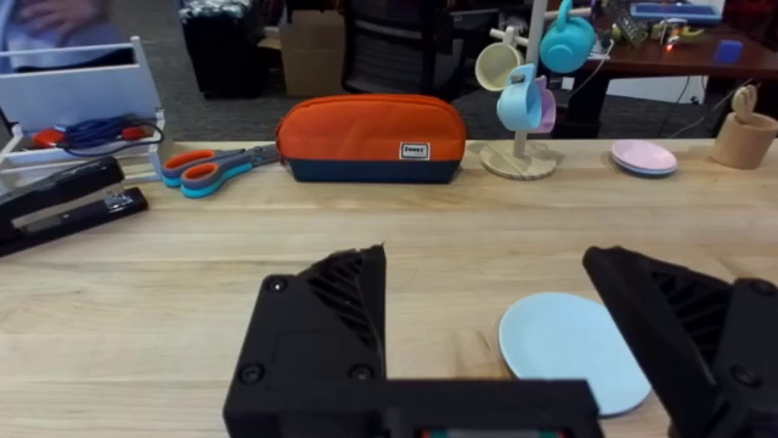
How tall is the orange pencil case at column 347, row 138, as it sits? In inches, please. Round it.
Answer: 4 inches
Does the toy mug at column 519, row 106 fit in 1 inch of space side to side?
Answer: No
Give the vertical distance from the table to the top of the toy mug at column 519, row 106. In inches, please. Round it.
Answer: 5 inches
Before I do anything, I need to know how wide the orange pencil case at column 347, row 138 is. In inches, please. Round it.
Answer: 4 inches
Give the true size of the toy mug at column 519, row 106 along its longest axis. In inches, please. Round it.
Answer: 3 inches
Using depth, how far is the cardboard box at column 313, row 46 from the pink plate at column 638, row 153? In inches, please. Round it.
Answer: 107 inches
